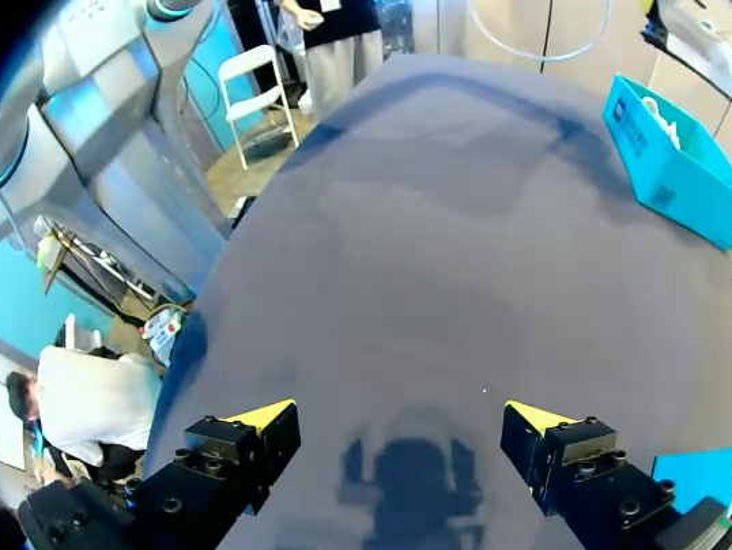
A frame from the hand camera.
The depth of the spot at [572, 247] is 30.1 cm.
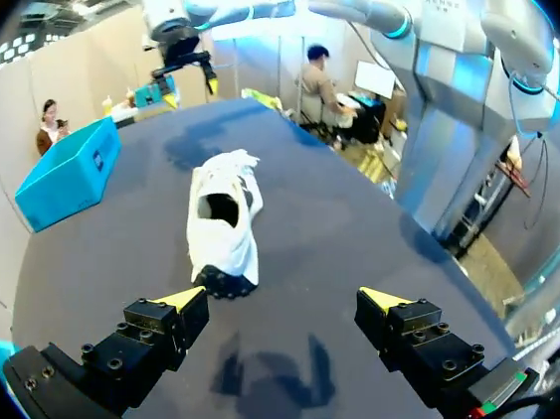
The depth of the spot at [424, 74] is 38.2 cm.
